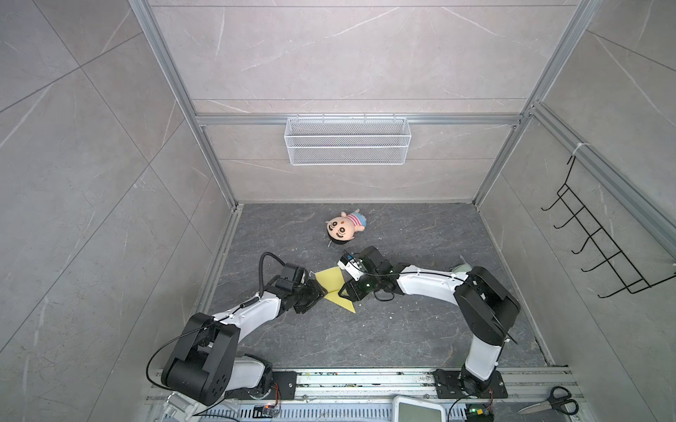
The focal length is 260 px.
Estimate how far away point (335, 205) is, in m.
1.231
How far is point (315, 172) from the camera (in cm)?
114.6
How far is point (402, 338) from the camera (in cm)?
83.9
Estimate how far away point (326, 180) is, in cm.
117.7
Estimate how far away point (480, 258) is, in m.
1.040
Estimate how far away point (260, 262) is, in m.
0.726
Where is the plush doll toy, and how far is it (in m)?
(342, 229), 1.022 m
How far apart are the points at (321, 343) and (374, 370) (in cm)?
18.1
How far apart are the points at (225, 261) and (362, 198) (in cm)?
67.4
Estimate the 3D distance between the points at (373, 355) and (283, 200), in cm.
81.0
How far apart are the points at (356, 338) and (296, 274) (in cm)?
30.9
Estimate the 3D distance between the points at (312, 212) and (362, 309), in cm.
51.0
